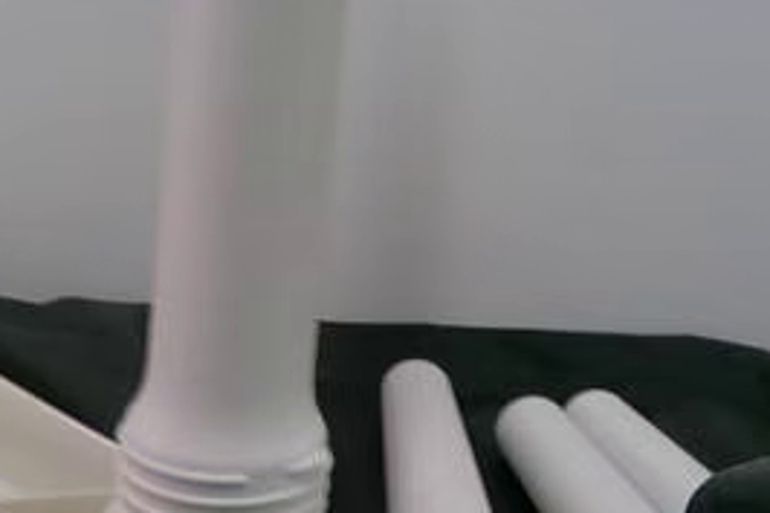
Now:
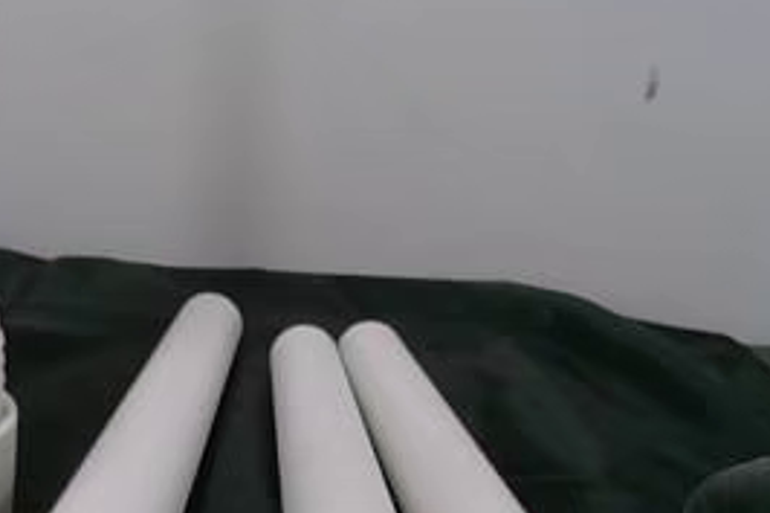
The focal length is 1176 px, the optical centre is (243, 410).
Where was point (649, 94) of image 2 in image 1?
out of view
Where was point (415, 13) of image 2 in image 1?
[603, 58]
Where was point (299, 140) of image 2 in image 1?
[475, 190]
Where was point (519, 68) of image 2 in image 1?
[711, 114]
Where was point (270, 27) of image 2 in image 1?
[449, 73]
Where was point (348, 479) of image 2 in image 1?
out of view
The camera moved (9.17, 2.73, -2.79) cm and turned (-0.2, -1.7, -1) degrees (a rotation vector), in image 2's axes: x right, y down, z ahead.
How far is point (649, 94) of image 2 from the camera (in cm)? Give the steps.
Match in image 1: out of view, so can't triangulate
Depth by eye ≈ 50.6 cm
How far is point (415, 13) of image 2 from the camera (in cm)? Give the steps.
Match in image 1: (603, 58)
Lens distortion: small
Corrected for the turn = (603, 58) rotated by (0.2, 1.7, 1) degrees = (648, 57)
Parallax in x = 648 - 415 = 233 px
Pixels from centre = 648 - 243 = 405 px
Depth = (focal length * move right - pixels from centre * move ahead) / parallax = (1176 * 9.17 - 405 * (-2.79)) / 233 = (10783.92 - (-1129.95)) / 233 = 11913.87 / 233 = 51.1 cm
